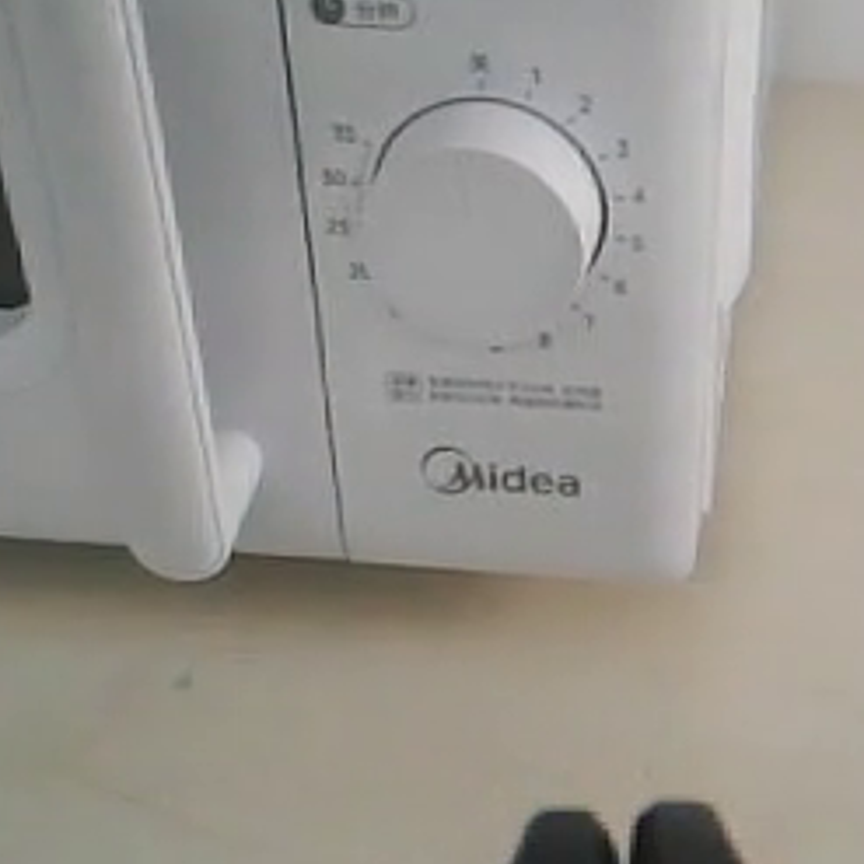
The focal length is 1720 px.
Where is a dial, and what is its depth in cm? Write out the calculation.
Pixel: (484, 225)
Edge pixels: (430, 339), (531, 116)
Size in the image = sqrt((531 - 430)^2 + (339 - 116)^2) = 245 px
Real size: about 4.9 cm
Distance from the camera = focal length * real size / size in the image = 1720 * 4.9 / 245 = 34.4 cm
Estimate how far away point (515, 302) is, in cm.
32.8
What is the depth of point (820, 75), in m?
0.666
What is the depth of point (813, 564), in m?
0.421
